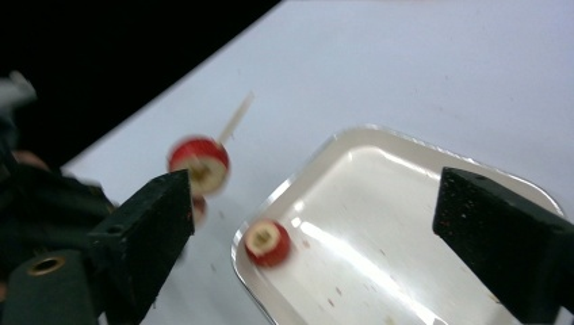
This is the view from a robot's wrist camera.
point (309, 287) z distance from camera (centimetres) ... 18.3
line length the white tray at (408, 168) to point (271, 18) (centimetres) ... 41.5
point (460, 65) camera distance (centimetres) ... 26.4
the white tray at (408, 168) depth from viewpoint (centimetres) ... 21.2
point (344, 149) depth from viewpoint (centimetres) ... 24.2
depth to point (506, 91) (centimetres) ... 22.8
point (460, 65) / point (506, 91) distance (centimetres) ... 5.1
